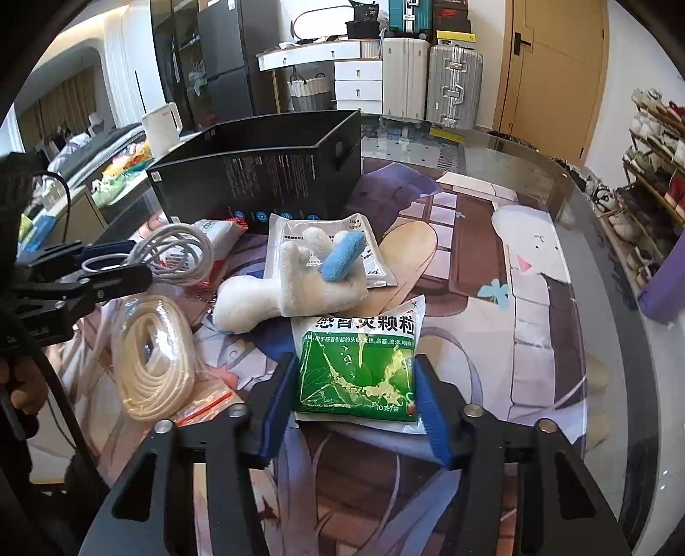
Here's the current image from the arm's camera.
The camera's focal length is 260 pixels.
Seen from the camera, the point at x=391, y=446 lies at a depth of 0.106 m.
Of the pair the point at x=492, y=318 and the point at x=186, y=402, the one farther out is the point at x=492, y=318.
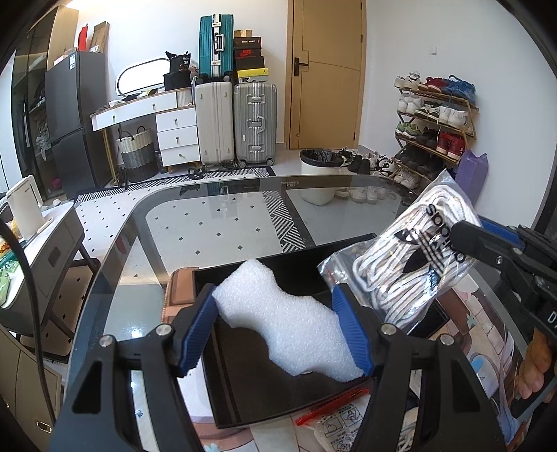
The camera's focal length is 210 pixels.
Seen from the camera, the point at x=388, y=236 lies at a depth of 0.126 m.
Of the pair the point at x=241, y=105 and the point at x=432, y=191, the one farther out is the point at x=241, y=105.
